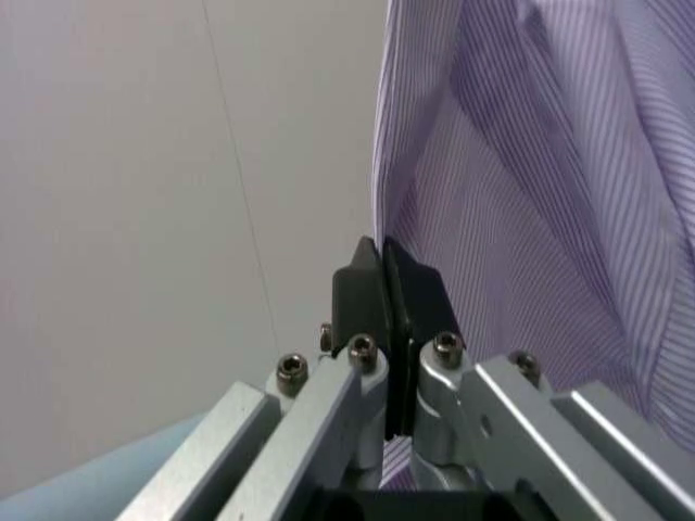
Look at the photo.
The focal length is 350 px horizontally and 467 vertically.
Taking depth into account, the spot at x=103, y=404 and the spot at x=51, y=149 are 293 millimetres apart.
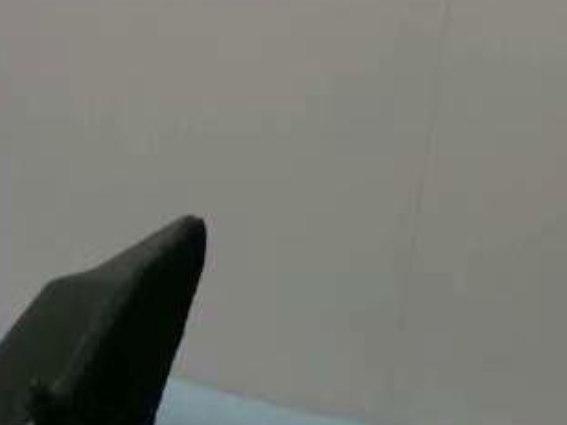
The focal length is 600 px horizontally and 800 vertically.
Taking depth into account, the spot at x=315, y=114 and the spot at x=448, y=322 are 243 millimetres apart.
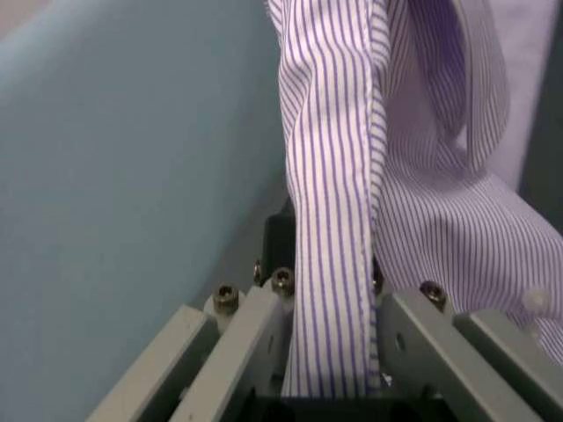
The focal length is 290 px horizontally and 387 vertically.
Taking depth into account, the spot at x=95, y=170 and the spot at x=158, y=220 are 110 millimetres apart.
